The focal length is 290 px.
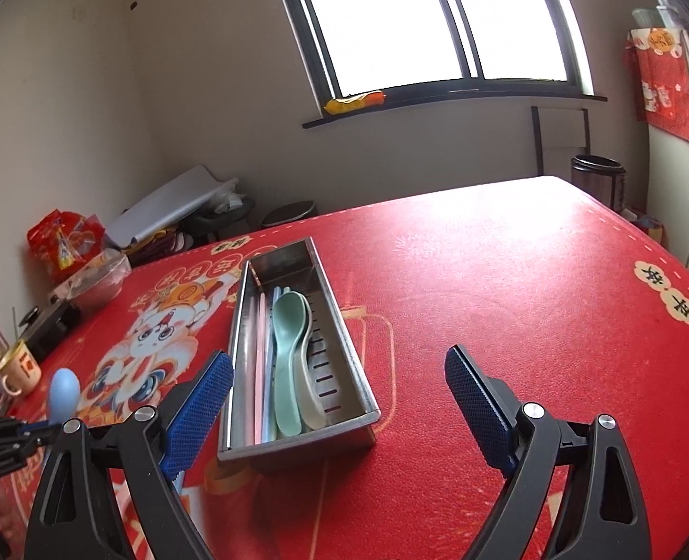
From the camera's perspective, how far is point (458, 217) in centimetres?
41.4

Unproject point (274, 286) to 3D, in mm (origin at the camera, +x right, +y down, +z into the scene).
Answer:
(-92, 8, 378)

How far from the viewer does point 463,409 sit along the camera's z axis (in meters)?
0.093

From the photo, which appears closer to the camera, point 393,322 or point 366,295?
point 393,322

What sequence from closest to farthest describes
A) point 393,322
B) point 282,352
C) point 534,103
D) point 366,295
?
point 282,352, point 393,322, point 366,295, point 534,103

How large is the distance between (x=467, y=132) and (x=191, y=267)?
46.01 inches

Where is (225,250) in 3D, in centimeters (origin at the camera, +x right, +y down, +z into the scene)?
(-24.6, -6.2, 56.9)

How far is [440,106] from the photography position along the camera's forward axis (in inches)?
40.21

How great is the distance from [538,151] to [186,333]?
4.882ft

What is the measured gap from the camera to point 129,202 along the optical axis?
991mm

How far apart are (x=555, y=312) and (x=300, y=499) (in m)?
0.247

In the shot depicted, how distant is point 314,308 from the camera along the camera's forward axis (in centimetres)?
31.0

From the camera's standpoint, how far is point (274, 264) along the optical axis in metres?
0.384

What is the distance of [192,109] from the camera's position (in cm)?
108.2

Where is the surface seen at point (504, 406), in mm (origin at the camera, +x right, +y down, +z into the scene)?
(49, 38, 73)

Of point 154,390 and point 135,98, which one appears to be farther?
point 135,98

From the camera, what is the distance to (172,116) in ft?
3.601

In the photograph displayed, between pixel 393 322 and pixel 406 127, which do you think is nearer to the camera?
pixel 393 322

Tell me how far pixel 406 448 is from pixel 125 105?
1.637m

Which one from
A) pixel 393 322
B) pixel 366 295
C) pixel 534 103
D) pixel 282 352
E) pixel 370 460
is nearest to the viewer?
pixel 370 460

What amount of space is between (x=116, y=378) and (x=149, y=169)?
1259 millimetres

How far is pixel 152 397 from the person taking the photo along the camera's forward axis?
0.797ft

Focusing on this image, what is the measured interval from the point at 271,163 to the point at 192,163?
17.06 inches
